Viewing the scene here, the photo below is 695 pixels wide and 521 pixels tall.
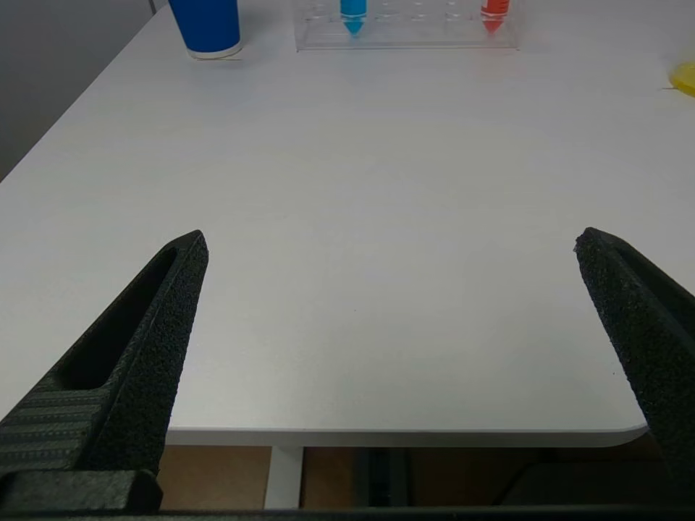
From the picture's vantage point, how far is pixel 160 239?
333mm

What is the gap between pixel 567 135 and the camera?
0.39 metres

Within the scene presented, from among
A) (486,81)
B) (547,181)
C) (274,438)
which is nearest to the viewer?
(274,438)

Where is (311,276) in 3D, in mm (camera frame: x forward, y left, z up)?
(304, 23, -10)

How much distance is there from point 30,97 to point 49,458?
3.195ft

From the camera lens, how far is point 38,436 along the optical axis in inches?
2.68

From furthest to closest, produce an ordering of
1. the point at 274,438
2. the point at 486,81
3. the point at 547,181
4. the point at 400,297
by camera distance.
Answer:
the point at 486,81 → the point at 547,181 → the point at 400,297 → the point at 274,438

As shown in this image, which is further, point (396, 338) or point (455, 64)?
point (455, 64)

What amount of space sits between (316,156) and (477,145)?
136mm

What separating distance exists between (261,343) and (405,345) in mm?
83

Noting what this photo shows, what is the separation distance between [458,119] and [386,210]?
135 millimetres

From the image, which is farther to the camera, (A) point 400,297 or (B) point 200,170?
(B) point 200,170

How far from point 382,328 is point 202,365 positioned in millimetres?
105

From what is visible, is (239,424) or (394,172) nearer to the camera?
(239,424)

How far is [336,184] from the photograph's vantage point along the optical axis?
0.37 meters

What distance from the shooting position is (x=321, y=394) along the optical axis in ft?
0.82

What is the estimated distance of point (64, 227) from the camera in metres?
0.35

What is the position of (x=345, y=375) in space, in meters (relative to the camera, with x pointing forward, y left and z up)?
(0.256, 0.001, -0.063)

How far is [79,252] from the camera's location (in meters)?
0.33

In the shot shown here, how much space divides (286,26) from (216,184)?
268 mm

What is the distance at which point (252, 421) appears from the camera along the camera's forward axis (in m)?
0.24

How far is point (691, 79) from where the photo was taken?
44.4 cm

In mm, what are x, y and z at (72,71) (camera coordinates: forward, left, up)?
(775, 453, 311)
